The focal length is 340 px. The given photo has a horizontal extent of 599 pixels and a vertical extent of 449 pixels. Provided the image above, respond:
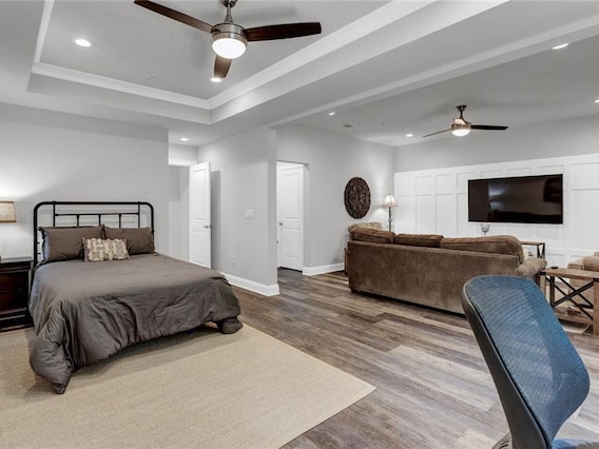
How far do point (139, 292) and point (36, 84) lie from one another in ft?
8.89

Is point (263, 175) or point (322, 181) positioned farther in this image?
point (322, 181)

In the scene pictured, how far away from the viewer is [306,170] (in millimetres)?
6646

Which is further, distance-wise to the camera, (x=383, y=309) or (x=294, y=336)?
(x=383, y=309)

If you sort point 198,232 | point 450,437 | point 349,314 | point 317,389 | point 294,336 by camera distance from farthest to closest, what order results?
point 198,232
point 349,314
point 294,336
point 317,389
point 450,437

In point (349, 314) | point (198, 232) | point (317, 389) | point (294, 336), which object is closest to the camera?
point (317, 389)

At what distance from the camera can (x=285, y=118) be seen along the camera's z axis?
4.74 m

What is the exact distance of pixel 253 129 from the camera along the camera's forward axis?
5.30 metres

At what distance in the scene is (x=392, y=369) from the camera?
9.01 ft

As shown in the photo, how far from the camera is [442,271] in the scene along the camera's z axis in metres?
4.21

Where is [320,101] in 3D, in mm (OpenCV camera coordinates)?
(239, -1451, 4067)

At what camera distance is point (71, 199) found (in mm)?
4432

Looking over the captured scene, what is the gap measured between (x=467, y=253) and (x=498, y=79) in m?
2.22

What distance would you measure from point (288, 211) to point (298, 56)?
13.3 feet

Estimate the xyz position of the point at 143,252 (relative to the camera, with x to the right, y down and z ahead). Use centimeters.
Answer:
(-207, 37, 449)

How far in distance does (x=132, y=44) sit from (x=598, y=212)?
7.23 metres

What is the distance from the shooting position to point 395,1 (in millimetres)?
2722

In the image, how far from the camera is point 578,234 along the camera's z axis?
6076 millimetres

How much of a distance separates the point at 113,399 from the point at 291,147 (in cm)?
490

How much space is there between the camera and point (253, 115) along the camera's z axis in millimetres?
4577

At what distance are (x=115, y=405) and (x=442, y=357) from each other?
2537mm

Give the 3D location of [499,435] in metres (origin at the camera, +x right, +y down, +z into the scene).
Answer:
(1.10, 1.17, 1.94)

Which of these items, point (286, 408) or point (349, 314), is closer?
point (286, 408)
